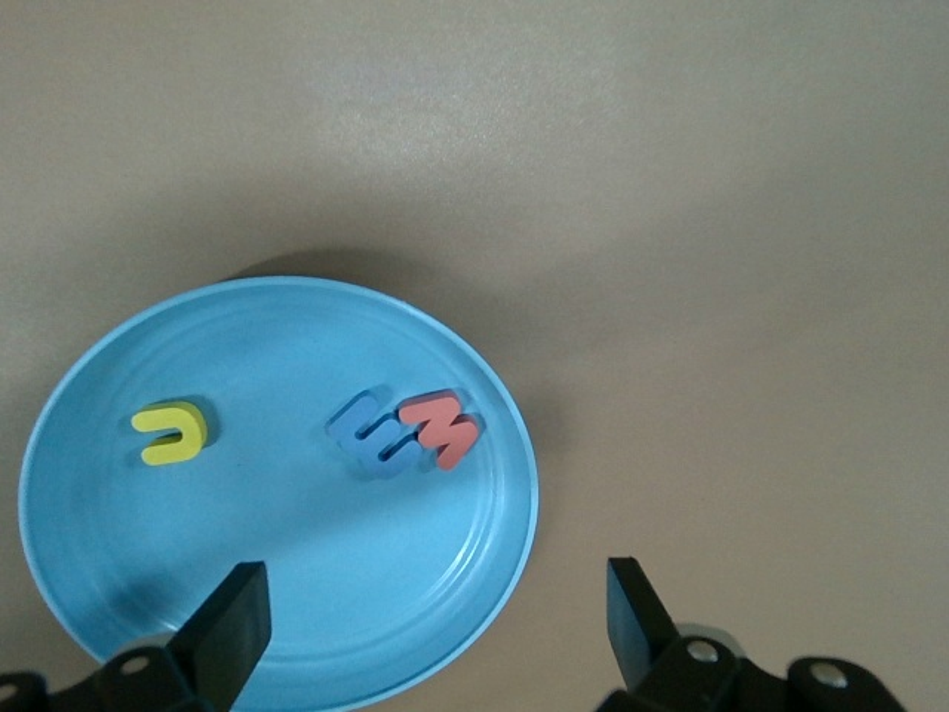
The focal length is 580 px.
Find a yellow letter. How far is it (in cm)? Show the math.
Position in the image: (172, 430)
Opposite edges: (163, 404), (180, 461)
Span in the image = √((180 − 163)² + (461 − 404)²) = 59 px
Real span ≈ 2.4 cm
Depth = focal length × real span ÷ span in the image = 580 × 2.4 ÷ 59 = 23.6 cm
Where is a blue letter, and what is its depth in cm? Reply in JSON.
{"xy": [371, 430], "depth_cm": 24.1}
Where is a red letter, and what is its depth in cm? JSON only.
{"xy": [442, 427], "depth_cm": 24.2}
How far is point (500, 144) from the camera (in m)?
0.23
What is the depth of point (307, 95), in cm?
21.1
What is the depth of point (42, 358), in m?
0.22
